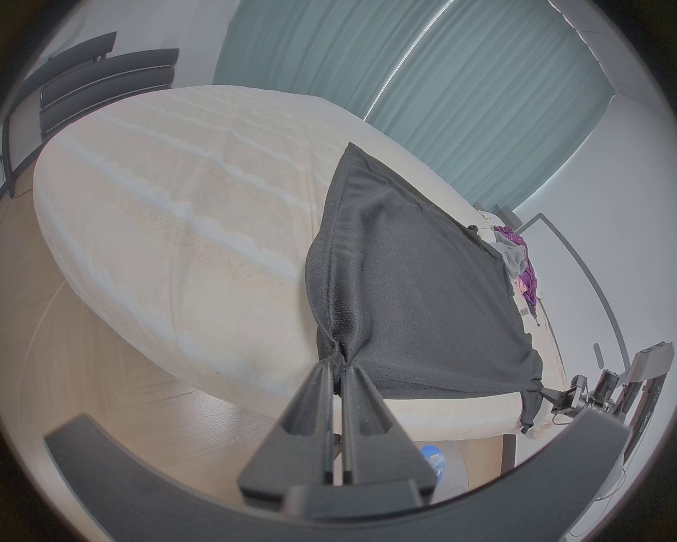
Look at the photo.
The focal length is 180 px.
The range from the camera to the point at (437, 160) is 1348mm.
The range from the camera to the point at (424, 395) is 128mm.
The range from the camera to the point at (203, 247) is 108mm.
The range from the camera to the point at (221, 139) is 177mm.
The range from the camera to the point at (223, 118) is 215mm.
The range from the camera to the point at (474, 204) is 1550mm.
Relative to the camera, the point at (402, 195) sits at a depth of 314mm.
